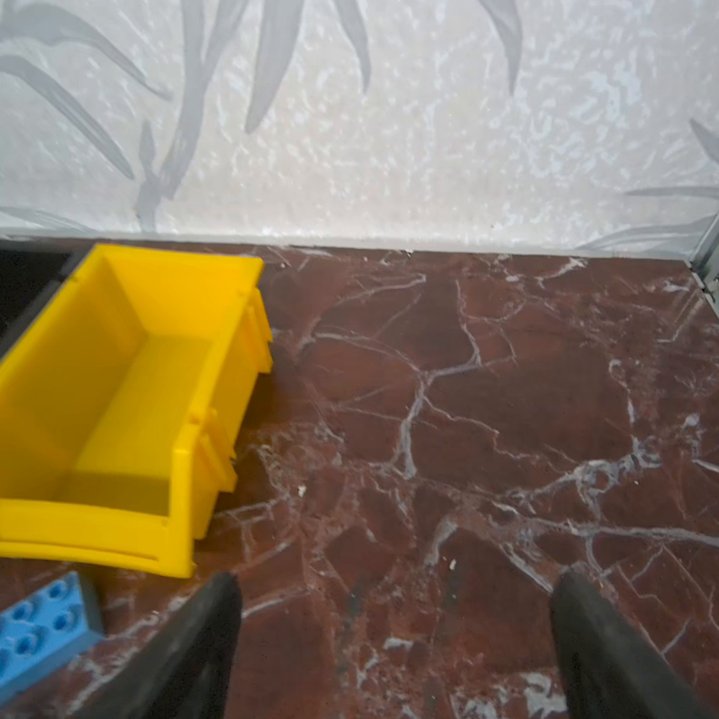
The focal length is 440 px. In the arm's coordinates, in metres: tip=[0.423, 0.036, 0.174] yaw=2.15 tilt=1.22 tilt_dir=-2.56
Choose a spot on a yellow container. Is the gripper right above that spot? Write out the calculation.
Yellow container: pixel (94, 432)
Going straight down, the gripper lands at: (390, 698)
Offset right in the image ≈ -0.207 m
Offset up in the image ≈ 0.134 m
Image right, in the arm's axes = (cos(yaw), sin(yaw)) = (cos(2.15), sin(2.15)) = (-0.547, 0.837)
Image up, in the arm's axes = (-sin(yaw), cos(yaw)) = (-0.837, -0.547)
Move = offset right * image right + offset up * image up = -0.207 * (-0.547, 0.837) + 0.134 * (-0.837, -0.547) = (0.001, -0.247) m
Goal = tip + move = (0.423, 0.036) + (0.001, -0.247) = (0.424, -0.211) m
Length of the move = sqrt(0.001^2 + (-0.247)^2) = 0.247 m
Lined up (within 0.02 m)? 0.247 >= 0.02, so no
